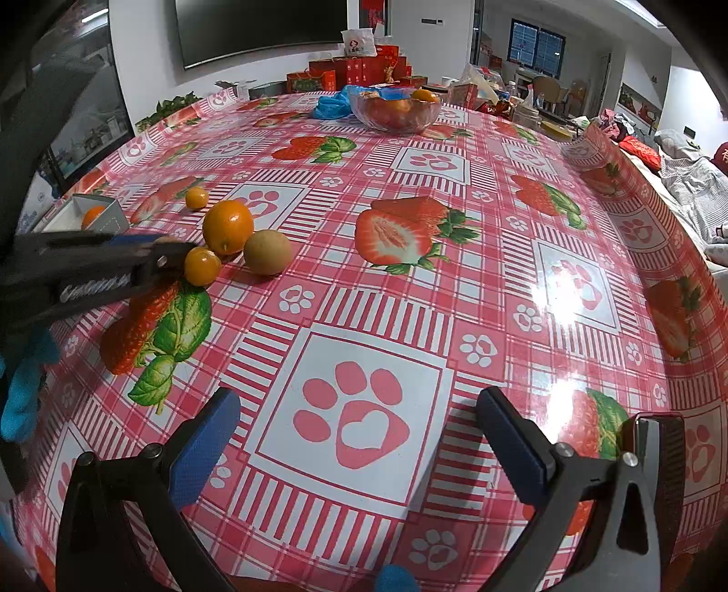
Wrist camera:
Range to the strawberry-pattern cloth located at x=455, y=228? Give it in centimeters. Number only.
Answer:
18.1
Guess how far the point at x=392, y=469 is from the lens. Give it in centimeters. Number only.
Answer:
9.6
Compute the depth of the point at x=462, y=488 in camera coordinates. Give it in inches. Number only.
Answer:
3.5
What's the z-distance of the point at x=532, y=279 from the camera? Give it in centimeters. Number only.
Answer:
15.4
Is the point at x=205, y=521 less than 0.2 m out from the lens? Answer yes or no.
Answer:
Yes.
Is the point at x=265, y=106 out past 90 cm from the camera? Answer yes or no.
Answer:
No.
